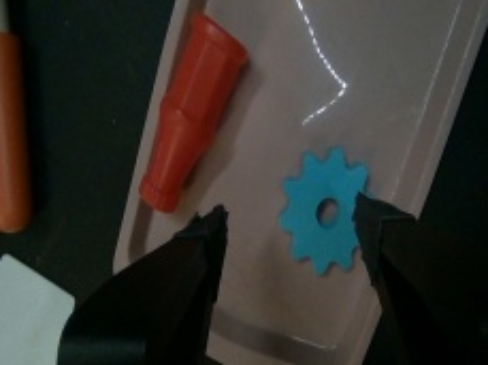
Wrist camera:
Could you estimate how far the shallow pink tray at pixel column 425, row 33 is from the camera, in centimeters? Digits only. 18.0
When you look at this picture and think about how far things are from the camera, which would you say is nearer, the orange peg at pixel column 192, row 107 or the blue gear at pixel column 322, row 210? orange peg
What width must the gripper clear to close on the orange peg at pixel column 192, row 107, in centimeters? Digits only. 2.8
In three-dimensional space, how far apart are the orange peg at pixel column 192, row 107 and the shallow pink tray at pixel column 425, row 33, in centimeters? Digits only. 12.6
